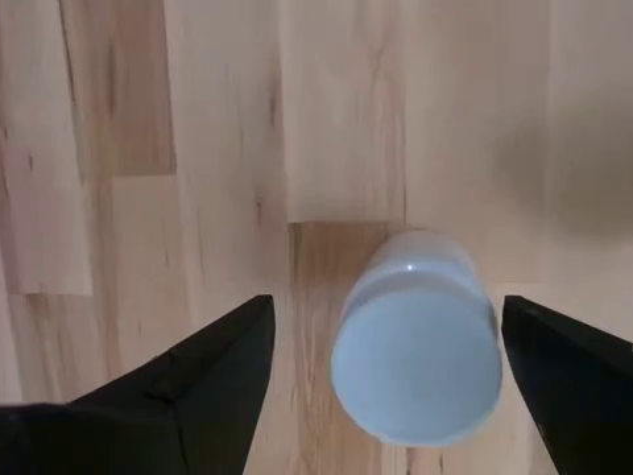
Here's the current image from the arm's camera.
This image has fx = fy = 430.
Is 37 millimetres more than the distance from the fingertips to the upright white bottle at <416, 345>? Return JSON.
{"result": true}

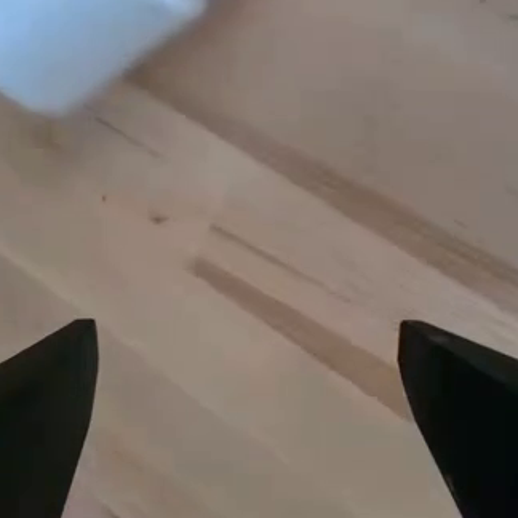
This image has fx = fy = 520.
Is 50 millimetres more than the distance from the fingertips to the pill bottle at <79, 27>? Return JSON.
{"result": false}

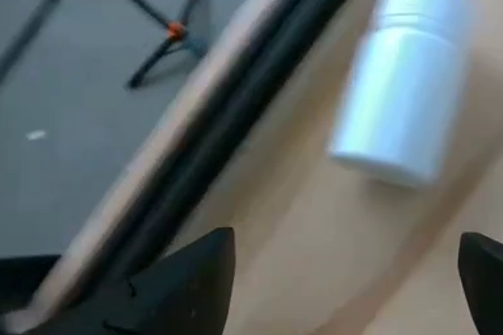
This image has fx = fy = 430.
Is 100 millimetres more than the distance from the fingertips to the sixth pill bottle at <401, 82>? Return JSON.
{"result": true}

